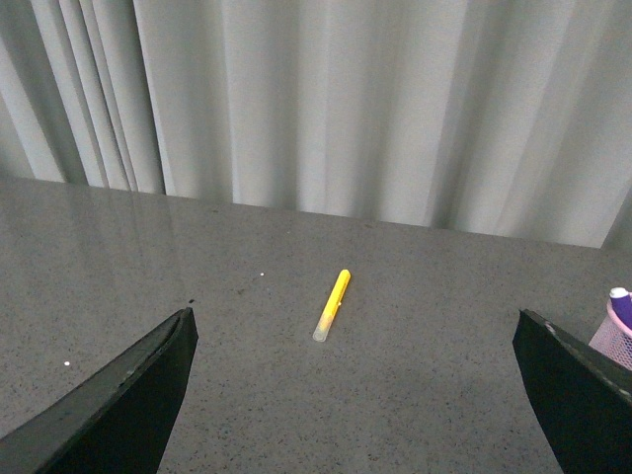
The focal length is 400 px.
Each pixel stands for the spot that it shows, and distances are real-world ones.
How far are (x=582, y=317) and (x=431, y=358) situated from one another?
0.766 ft

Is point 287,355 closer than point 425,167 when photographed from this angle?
Yes

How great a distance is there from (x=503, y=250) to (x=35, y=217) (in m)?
0.79

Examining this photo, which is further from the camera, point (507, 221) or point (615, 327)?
point (507, 221)

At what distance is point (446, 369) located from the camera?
426 millimetres

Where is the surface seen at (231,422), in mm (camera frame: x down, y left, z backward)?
(165, 78, -360)

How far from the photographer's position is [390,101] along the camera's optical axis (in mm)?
610

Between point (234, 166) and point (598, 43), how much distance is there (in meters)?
0.57

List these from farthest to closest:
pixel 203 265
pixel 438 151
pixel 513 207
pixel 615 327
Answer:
pixel 513 207
pixel 438 151
pixel 203 265
pixel 615 327

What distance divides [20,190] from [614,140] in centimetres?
103.5

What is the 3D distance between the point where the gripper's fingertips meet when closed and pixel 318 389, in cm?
32.0

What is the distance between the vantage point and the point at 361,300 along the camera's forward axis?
52.0 centimetres

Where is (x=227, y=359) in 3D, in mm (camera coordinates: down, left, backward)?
(126, 95, -425)

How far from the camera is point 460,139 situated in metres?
0.64

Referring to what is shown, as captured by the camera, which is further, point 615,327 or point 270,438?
point 615,327

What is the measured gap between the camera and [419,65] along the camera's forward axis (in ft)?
1.84

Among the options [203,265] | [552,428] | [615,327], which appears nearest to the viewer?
[552,428]

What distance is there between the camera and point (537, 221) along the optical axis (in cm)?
69.2

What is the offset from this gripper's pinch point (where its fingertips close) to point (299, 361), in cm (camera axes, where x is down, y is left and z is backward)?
(10.7, 2.6, -32.4)

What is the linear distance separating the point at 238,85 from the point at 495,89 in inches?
15.44

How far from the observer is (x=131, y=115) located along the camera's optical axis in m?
0.67

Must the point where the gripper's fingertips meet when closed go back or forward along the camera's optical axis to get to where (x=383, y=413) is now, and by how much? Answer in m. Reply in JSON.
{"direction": "forward", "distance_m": 0.274}

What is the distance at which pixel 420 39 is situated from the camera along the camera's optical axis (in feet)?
1.78

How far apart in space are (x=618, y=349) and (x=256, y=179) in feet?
1.86

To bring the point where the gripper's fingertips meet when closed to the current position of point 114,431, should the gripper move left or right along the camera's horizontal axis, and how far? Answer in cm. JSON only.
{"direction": "left", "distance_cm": 4.3}

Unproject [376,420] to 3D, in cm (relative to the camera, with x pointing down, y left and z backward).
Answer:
(16.7, -5.7, -36.9)

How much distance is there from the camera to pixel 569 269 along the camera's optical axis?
606mm
